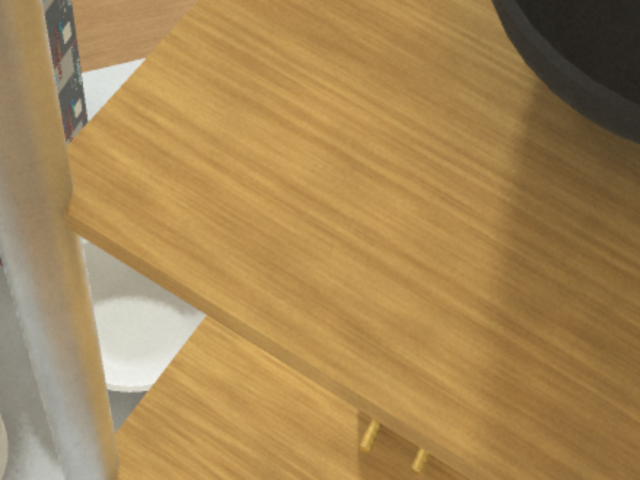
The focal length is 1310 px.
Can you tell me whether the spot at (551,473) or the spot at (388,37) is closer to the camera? The spot at (551,473)
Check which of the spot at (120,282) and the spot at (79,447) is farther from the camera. The spot at (120,282)
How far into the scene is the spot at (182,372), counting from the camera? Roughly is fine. 18 in
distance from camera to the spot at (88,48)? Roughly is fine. 74 in
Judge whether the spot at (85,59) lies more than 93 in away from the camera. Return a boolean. False
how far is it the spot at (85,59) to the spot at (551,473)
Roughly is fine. 66 in
